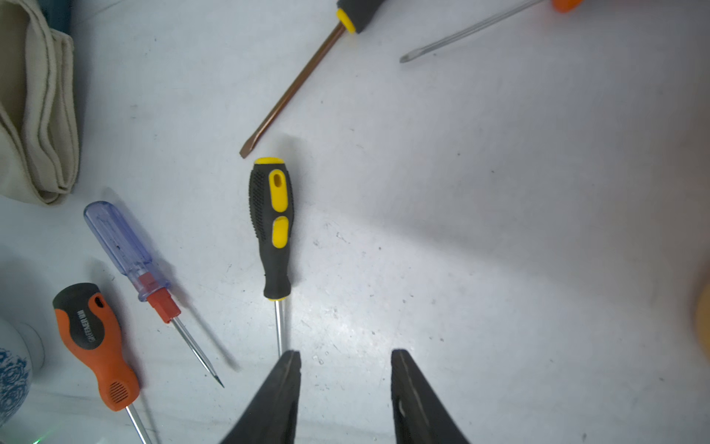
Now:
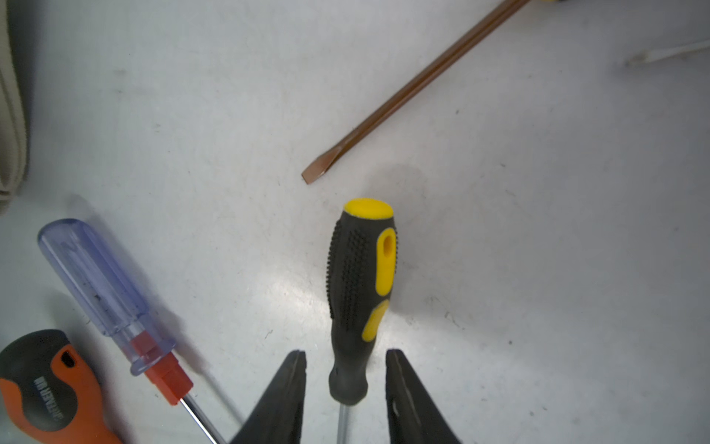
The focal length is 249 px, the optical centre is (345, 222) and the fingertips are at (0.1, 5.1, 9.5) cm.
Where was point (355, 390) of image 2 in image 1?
[278, 286]
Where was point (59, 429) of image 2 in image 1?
[92, 348]
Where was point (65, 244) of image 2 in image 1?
[100, 218]
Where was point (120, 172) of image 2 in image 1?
[134, 168]
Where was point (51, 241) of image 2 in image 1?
[91, 215]
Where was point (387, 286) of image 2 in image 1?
[282, 206]
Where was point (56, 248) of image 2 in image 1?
[94, 219]
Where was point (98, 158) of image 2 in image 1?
[121, 161]
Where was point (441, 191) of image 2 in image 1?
[320, 151]
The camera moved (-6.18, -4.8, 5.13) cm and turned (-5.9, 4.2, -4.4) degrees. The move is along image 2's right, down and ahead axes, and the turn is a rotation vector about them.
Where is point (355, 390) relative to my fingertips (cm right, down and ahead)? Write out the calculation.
Same point in image 1: (278, 286)
Lens distortion: small
With the camera's turn undone = (278, 286) rotated by (5.9, -4.2, 4.4) degrees = (256, 254)
Parallax in y = 254 − 390 = -136 px
Pixels from centre = 254 − 222 = 32 px
Depth = (focal length × move down − pixels from centre × move ahead) / parallax = (249 × (-4.8) − 32 × 5.13) / (-136) = (-1195.2 − 164.16) / (-136) = -1359.36 / (-136) = 10.0 cm
Right of the camera ≈ 0.4 cm
Down from the camera ≈ 6.3 cm
Offset = (right, down, depth) − fingertips = (0.4, 6.3, 10.0) − (0.1, 5.1, 9.5) = (0.3, 1.2, 0.5) cm
Between the fingers? maybe
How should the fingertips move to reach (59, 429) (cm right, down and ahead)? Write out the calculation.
Same point in image 1: (92, 348)
Lens distortion: small
With the camera's turn undone = (92, 348) rotated by (5.9, -4.2, 4.4) degrees = (56, 305)
Parallax in y = 305 − 429 = -124 px
Pixels from centre = 305 − 222 = 83 px
Depth = (focal length × move down − pixels from centre × move ahead) / parallax = (249 × (-4.8) − 83 × 5.13) / (-124) = (-1195.2 − 425.79) / (-124) = -1620.99 / (-124) = 13.1 cm
Right of the camera ≈ -15.2 cm
Down from the camera ≈ 10.2 cm
Offset = (right, down, depth) − fingertips = (-15.2, 10.2, 13.1) − (0.1, 5.1, 9.5) = (-15.3, 5.1, 3.6) cm
Between the fingers? no
